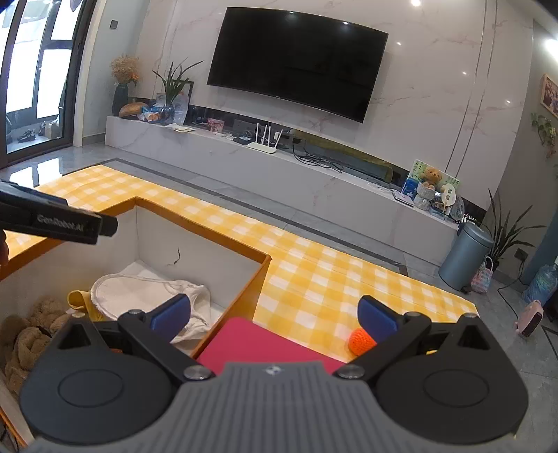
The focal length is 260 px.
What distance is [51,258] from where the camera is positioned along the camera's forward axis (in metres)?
0.205

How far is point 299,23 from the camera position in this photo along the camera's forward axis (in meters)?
1.313

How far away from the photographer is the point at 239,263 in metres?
0.294

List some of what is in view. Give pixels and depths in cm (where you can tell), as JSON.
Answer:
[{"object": "table", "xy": [331, 279], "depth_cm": 45.9}, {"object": "red cloth", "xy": [251, 343], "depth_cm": 17.7}, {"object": "brown plush", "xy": [31, 335]}, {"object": "box", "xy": [244, 289], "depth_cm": 22.4}, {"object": "white cloth bag", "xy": [150, 296], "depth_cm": 31.0}]

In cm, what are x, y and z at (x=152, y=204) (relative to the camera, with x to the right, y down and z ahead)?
(-15.9, -4.1, 31.1)

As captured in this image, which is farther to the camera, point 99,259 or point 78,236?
point 99,259

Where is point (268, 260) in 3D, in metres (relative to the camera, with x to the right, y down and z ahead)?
(-0.007, 0.026, 0.272)

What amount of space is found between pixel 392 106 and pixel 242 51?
111.4 cm

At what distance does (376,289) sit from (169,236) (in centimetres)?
37.2

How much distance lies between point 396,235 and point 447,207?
442 mm

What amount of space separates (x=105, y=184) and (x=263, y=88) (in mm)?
1410

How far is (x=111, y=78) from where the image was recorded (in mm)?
1841

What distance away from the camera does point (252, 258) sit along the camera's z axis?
0.935 feet

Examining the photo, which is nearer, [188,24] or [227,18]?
[227,18]

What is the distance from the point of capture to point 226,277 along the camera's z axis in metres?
0.310

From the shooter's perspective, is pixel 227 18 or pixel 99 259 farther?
pixel 227 18

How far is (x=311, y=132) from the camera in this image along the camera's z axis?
1.726m

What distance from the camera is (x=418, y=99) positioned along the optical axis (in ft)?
4.524
